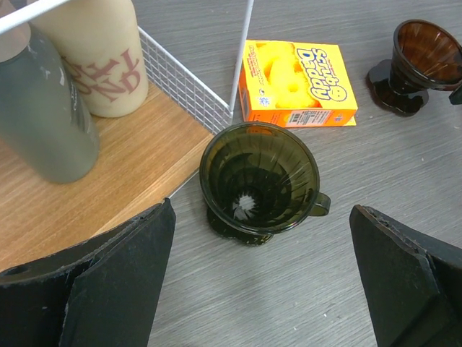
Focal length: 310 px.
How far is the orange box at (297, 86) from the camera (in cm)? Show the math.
Physical size ~ 11.0 cm
Edges: (296, 126), (300, 42)
Apparent size = sqrt((300 - 296)**2 + (126 - 42)**2) = 84 px
Depth = focal length * physical size / apparent size = 310 * 11.0 / 84 = 40.6 cm
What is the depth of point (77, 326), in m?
0.07
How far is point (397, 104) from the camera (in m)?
0.44
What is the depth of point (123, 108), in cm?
32.4
